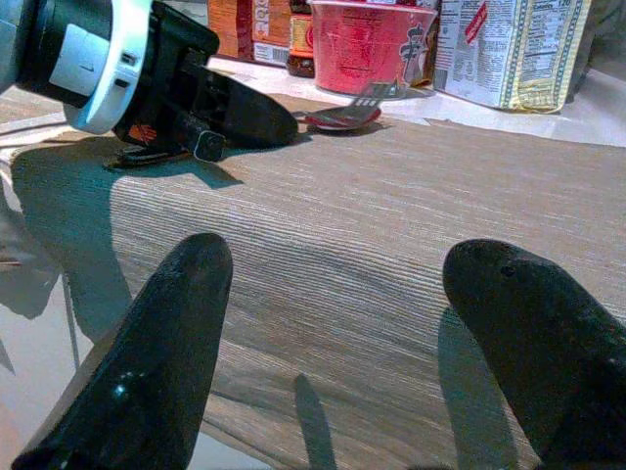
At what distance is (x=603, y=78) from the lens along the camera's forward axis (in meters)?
0.45

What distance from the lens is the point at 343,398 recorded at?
16.9 centimetres

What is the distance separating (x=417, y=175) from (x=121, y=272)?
157 mm

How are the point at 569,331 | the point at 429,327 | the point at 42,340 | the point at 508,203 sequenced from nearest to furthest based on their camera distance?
the point at 569,331 → the point at 429,327 → the point at 508,203 → the point at 42,340

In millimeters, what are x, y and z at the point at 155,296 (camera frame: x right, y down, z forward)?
(-29, 12, 71)

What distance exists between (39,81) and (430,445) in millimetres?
209

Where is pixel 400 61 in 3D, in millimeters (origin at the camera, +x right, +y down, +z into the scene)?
(88, -168, 387)

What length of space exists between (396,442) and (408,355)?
0.176ft

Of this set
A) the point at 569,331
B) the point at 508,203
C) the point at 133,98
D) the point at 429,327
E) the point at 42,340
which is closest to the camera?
the point at 569,331

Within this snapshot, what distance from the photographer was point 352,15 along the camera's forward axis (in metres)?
0.36

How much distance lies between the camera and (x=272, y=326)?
166 mm

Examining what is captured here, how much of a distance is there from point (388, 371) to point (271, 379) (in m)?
0.06

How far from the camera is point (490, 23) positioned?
382mm

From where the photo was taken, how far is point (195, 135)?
166 mm

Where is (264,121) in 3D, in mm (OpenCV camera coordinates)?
(-26, -59, 212)

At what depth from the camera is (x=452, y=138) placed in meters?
0.28

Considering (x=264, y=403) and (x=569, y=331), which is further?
(x=264, y=403)

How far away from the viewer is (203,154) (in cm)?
16.9

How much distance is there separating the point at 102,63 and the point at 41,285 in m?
0.18

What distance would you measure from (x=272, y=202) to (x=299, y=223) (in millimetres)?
22

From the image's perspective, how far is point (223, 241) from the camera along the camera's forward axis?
101 millimetres

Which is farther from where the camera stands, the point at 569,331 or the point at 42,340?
the point at 42,340

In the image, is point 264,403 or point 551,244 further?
point 264,403
